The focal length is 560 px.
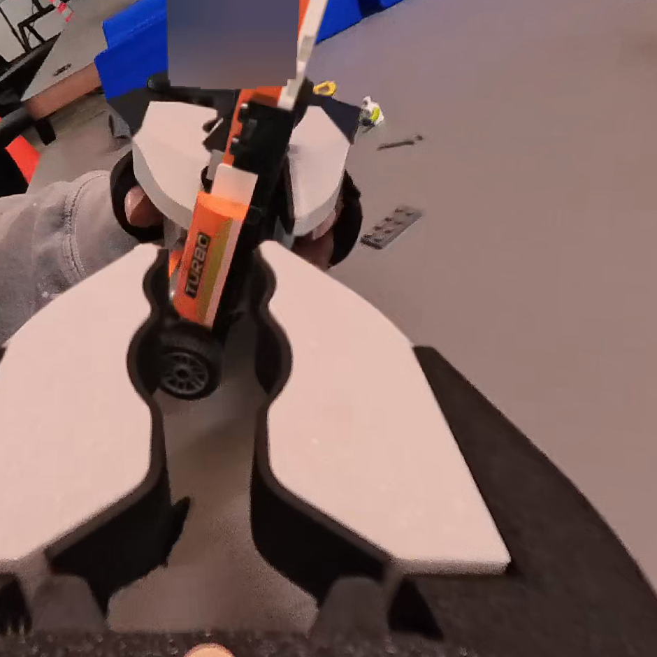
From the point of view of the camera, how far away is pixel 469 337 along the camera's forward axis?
260mm

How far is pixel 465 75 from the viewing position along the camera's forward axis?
42.9 centimetres

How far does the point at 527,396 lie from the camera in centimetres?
23.2

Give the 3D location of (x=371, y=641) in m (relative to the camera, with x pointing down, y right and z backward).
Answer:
(0.029, 0.003, -0.057)

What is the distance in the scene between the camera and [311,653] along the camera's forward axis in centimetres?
5.5

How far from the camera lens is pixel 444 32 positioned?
497mm

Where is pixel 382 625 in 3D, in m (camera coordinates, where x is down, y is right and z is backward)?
(0.029, 0.004, -0.062)

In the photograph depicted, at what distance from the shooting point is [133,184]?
24.5cm

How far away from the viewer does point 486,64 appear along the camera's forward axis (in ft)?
1.413

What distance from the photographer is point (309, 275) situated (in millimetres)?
115

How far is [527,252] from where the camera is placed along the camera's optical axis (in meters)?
0.284
